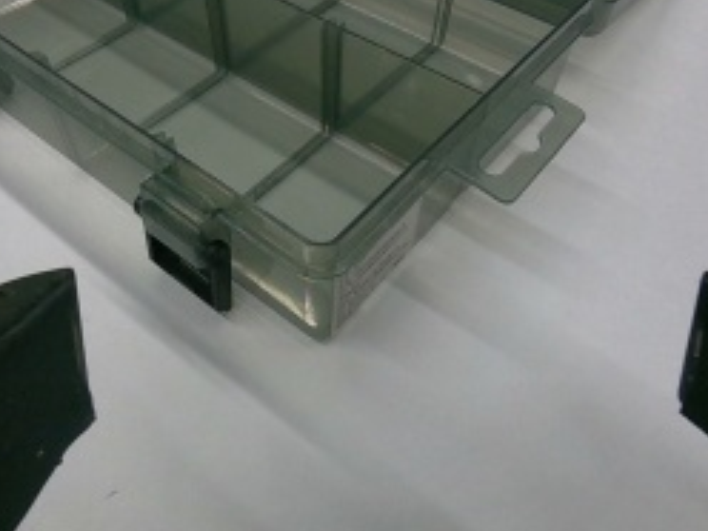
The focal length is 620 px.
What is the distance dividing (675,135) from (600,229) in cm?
5.4

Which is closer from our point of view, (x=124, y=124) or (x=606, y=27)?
(x=124, y=124)

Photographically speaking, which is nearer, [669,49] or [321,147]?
[321,147]

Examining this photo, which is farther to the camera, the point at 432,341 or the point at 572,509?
the point at 432,341

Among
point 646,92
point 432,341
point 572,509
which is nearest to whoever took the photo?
point 572,509

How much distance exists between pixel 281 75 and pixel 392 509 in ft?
0.440

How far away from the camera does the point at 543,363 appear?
156mm

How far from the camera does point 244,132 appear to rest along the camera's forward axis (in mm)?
200

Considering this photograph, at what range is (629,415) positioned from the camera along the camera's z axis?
0.150m

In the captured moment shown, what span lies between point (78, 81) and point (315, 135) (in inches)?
3.47

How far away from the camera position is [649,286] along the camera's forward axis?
17.2 centimetres

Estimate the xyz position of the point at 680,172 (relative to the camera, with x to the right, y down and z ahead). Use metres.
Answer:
(0.103, -0.029, 0.199)

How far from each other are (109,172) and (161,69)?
0.064 metres

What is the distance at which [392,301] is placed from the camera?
6.49 inches

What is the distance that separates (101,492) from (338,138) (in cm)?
12.2

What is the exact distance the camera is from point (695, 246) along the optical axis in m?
0.181

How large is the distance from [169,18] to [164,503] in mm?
165

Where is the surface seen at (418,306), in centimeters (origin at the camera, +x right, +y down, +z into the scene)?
(1.7, 1.1, 16.5)

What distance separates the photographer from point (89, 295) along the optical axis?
16.2 cm

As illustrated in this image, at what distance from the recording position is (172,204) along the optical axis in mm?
139

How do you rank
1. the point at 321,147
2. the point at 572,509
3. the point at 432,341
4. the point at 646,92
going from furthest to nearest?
the point at 646,92 → the point at 321,147 → the point at 432,341 → the point at 572,509

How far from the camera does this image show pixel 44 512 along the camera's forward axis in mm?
129

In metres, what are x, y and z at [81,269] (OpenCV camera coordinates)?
(-0.074, 0.001, 0.166)
